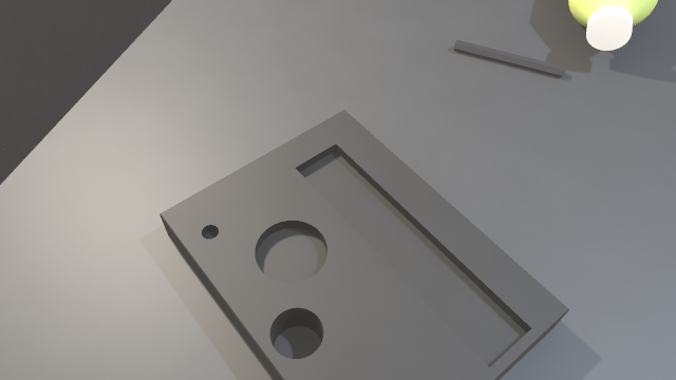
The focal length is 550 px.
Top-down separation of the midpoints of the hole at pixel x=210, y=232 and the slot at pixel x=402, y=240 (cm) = 10.5
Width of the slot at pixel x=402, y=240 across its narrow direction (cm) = 3.1
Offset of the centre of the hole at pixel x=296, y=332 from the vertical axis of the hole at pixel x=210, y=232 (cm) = 7.6
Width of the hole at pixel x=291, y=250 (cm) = 3.9
